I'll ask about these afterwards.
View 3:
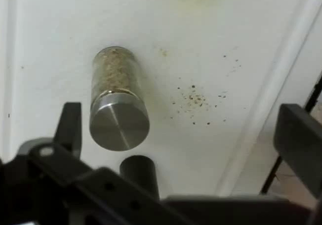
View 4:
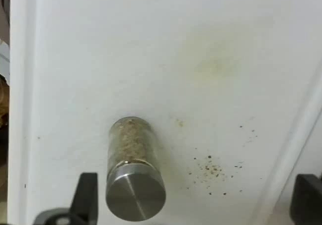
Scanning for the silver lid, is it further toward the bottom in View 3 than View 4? No
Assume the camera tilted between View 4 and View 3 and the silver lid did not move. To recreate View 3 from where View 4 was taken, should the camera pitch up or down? Down
